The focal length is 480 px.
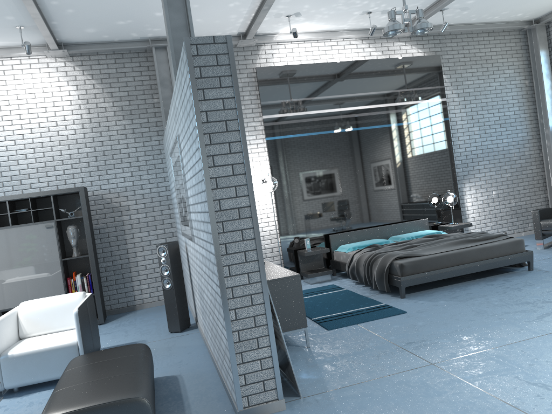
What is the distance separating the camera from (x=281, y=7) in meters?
6.66

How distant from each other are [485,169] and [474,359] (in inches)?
242

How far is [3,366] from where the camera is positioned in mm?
4194

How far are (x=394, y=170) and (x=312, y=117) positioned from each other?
5.63 feet

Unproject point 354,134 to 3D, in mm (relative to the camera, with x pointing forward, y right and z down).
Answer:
(8067, 1324, -1224)

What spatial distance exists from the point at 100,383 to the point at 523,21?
9.33 meters

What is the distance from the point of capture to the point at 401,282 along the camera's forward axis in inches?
222

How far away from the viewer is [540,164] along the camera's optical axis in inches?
363

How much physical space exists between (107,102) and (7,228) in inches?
90.3

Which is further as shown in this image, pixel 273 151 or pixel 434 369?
pixel 273 151

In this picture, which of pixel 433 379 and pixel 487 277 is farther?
pixel 487 277

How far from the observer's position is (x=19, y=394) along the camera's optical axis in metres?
4.22

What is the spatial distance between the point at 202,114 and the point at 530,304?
12.3 feet

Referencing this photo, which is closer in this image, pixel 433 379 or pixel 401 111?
pixel 433 379

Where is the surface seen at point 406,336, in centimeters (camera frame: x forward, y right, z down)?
(430, 117, 116)

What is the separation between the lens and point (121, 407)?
2883mm

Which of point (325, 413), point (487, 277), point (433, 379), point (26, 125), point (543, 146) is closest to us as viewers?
point (325, 413)

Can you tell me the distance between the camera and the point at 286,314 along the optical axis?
14.1 feet

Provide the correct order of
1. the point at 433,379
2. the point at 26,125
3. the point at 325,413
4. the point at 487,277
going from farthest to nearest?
the point at 26,125 > the point at 487,277 > the point at 433,379 > the point at 325,413

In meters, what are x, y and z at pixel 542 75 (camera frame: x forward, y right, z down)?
(8.91, 4.96, -2.46)

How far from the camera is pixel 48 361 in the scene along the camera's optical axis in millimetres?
4268

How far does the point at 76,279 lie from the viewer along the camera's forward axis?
654 cm

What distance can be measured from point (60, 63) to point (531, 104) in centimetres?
838
